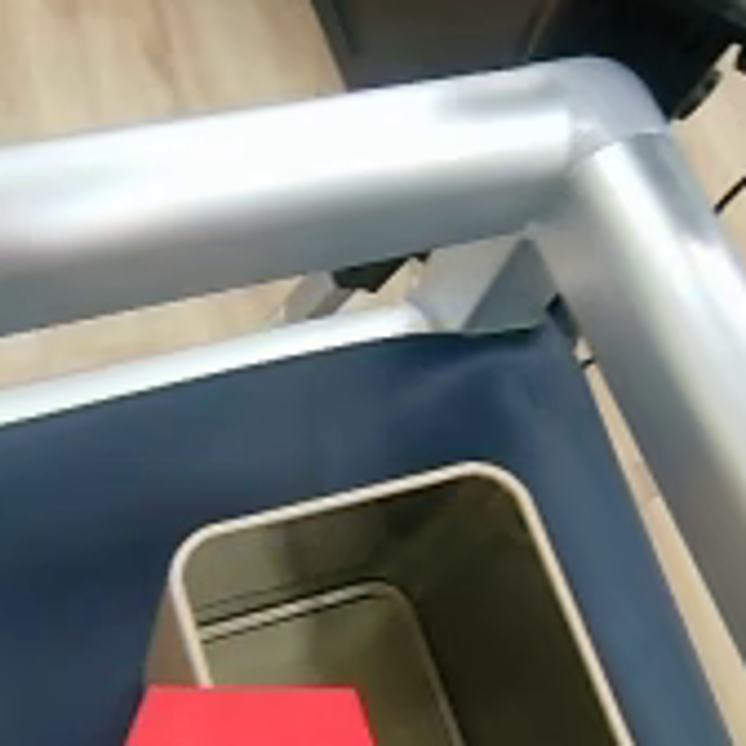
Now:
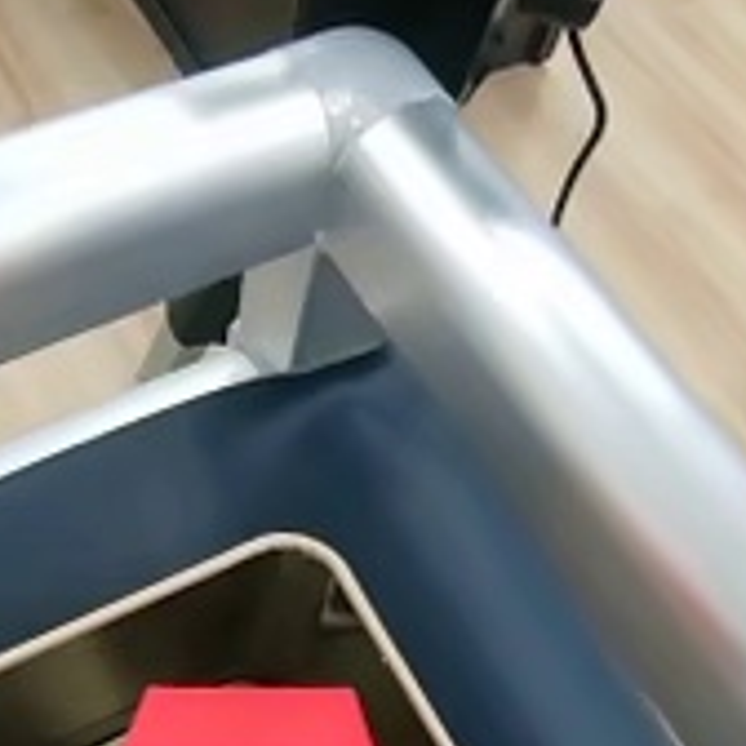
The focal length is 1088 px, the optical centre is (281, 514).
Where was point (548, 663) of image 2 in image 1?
[626, 636]
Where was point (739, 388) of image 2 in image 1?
out of view
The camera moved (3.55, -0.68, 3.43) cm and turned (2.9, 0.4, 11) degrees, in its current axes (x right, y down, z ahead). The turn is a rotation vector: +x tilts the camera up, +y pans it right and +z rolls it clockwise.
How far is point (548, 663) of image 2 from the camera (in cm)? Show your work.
Match in image 1: (626, 636)
Lens distortion: small
With the camera's turn undone = (626, 636) rotated by (-2.9, -0.4, -11) degrees = (642, 624)
Shift in x = 642 - 548 = 94 px
Pixels from centre = 642 - 281 = 361 px
Depth = (focal length * move right - pixels from centre * move ahead) / shift = (1088 * 3.55 - 361 * 3.43) / 94 = (3862.4 - 1238.23) / 94 = 2624.17 / 94 = 27.9 cm
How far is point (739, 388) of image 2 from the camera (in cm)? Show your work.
Match in image 1: out of view, so can't triangulate
Depth ≈ 110.1 cm
